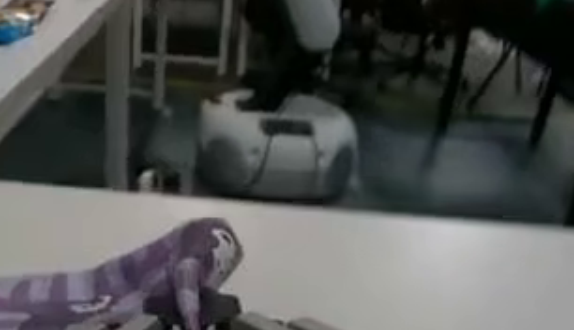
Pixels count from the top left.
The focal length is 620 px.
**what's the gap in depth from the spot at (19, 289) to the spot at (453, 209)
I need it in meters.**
Approx. 2.07 m

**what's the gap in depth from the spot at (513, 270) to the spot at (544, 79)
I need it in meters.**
Approx. 3.57 m

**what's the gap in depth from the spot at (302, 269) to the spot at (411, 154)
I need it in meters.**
Approx. 2.46 m

